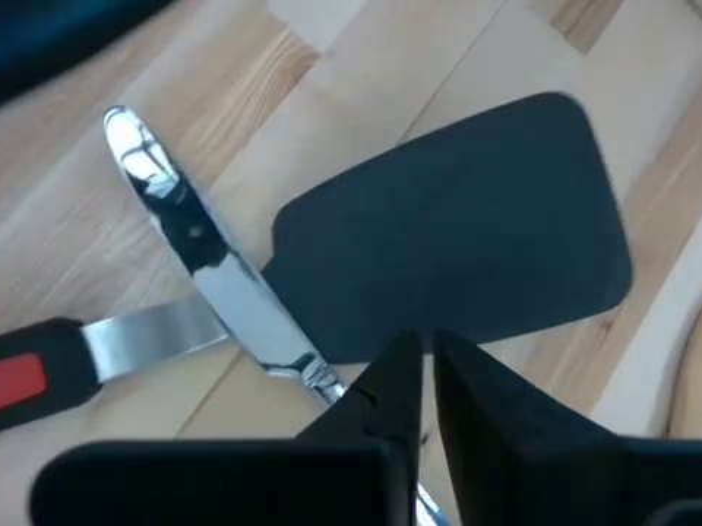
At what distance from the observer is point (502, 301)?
16.1 centimetres

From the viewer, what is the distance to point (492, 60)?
0.644 feet

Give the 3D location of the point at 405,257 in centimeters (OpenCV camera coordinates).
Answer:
(2.0, -0.2, 16.6)

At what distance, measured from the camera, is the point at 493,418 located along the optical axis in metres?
0.063

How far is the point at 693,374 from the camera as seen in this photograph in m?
0.195

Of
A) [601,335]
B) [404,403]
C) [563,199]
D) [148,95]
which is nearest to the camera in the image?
[404,403]

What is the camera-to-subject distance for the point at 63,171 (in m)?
0.167

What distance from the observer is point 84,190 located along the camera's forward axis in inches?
6.61

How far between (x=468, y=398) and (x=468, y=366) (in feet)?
0.034

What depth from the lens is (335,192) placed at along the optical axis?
0.167 m

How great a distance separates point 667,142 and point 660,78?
0.031m

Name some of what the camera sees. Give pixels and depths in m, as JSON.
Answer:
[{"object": "black spatula", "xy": [449, 227], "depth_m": 0.162}, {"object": "metal knife", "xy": [201, 263], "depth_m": 0.159}]

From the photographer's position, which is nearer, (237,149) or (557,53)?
(237,149)

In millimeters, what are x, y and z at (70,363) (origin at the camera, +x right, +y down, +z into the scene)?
(-79, 28, 139)

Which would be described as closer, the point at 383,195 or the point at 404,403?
the point at 404,403

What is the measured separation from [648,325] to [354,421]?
7.44 inches

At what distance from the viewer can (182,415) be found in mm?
167

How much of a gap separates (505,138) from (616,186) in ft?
0.269
